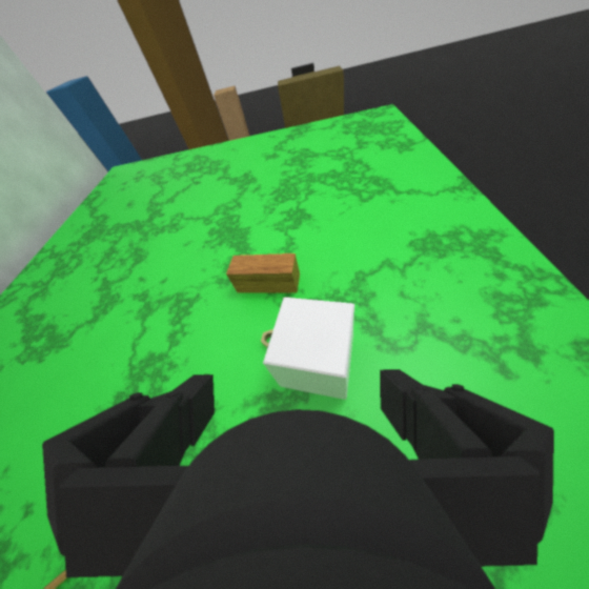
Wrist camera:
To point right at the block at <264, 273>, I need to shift 3.3 centimetres left and 7.0 centimetres up.
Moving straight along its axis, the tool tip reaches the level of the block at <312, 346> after 3.8 centimetres.
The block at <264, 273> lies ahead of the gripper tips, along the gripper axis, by 12.6 centimetres.
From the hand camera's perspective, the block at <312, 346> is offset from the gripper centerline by 1.5 centimetres up.
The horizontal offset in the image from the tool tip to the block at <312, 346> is 1.2 centimetres right.
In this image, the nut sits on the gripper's left.
